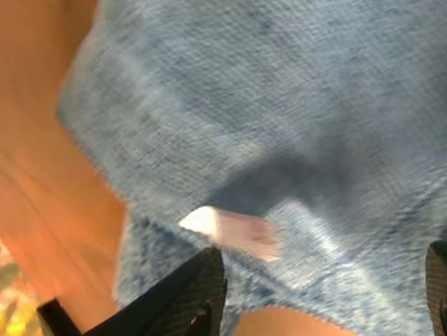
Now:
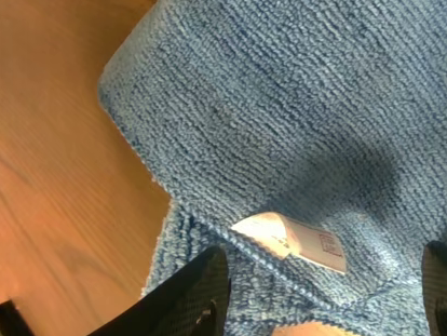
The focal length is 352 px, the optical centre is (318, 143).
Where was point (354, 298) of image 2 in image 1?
[305, 282]
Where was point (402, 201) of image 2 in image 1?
[329, 186]
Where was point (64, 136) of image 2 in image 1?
[69, 148]
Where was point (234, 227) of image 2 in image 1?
[182, 223]
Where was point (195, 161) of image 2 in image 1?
[139, 163]
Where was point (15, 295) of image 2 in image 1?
[58, 294]
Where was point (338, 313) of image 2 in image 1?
[295, 297]
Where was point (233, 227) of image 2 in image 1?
[181, 223]
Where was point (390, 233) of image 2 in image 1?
[323, 219]
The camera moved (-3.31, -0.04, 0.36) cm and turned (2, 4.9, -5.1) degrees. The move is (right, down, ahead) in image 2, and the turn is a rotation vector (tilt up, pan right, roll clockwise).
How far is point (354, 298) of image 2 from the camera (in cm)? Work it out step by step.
Match in image 1: (305, 282)
Lens distortion: small
Corrected for the turn = (305, 282) rotated by (-2, -4.9, 5.1) degrees = (261, 295)
Shift in x = 261 - 354 = -93 px
Pixels from centre = 261 - 318 = -57 px
Depth = (focal length · move right - pixels from centre · move ahead) / shift = (352 · (-3.31) - (-57) · 0.36) / (-93) = (-1165.12 - (-20.52)) / (-93) = -1144.6 / (-93) = 12.3 cm
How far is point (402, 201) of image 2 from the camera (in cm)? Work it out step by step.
Match in image 1: (329, 186)
Lens distortion: small
Corrected for the turn = (329, 186) rotated by (-2, -4.9, 5.1) degrees = (294, 198)
Shift in x = 294 - 402 = -108 px
Pixels from centre = 294 - 318 = -24 px
Depth = (focal length · move right - pixels from centre · move ahead) / shift = (352 · (-3.31) - (-24) · 0.36) / (-108) = (-1165.12 - (-8.64)) / (-108) = -1156.48 / (-108) = 10.7 cm
